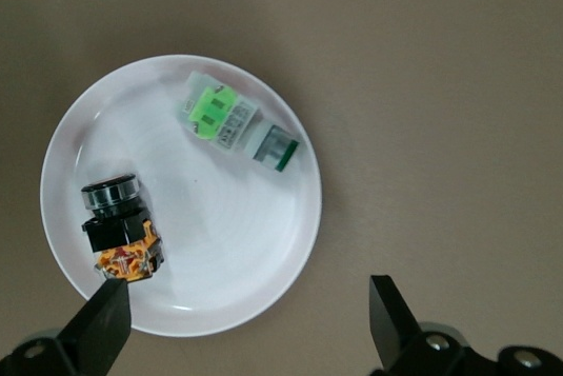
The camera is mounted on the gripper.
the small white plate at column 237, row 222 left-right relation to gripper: Left.
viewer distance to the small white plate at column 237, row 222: 28.0 cm.
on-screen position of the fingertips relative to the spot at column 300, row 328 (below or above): Above.
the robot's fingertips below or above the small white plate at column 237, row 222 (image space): Below.
